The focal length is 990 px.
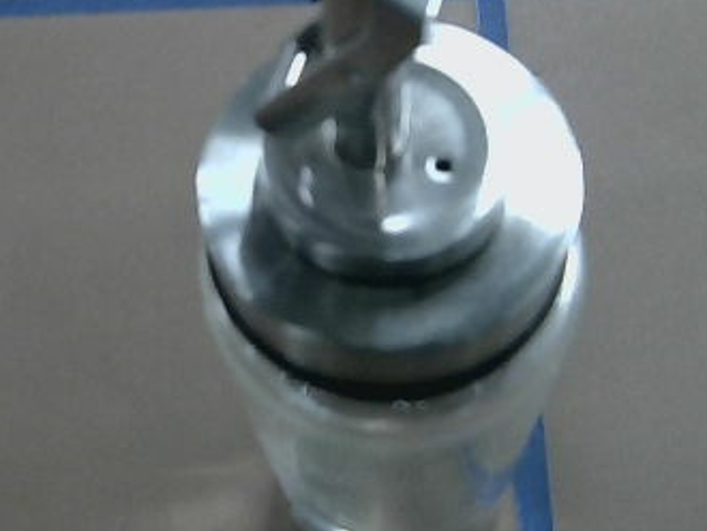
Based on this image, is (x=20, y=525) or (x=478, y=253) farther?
(x=20, y=525)

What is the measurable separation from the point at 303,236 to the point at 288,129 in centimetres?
1.4

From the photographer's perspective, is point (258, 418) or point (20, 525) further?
point (20, 525)

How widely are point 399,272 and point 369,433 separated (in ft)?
0.104

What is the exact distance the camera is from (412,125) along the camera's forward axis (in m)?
0.127

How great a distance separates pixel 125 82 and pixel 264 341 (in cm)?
22.4

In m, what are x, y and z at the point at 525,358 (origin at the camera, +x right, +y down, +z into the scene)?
(0.024, 0.013, 0.140)

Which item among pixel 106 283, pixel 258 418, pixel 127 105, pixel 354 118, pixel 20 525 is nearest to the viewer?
pixel 354 118

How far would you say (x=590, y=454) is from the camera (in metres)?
0.283

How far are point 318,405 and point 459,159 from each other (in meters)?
0.040

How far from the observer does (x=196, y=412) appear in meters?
0.290

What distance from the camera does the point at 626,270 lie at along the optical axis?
11.98 inches

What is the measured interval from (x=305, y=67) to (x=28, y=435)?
0.208 meters

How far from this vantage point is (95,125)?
328mm

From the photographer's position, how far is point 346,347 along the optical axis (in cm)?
12.6

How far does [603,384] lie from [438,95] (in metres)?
0.181

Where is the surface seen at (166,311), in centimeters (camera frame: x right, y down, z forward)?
(-5.8, 1.4, 30.2)

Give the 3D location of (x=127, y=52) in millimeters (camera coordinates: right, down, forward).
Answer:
(-79, -75, 339)

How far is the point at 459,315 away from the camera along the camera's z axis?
0.417ft

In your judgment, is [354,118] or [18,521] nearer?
[354,118]

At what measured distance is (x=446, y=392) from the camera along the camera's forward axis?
5.34 inches

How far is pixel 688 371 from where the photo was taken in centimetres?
29.2

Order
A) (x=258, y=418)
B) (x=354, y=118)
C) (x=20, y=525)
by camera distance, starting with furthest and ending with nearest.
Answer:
(x=20, y=525) > (x=258, y=418) > (x=354, y=118)
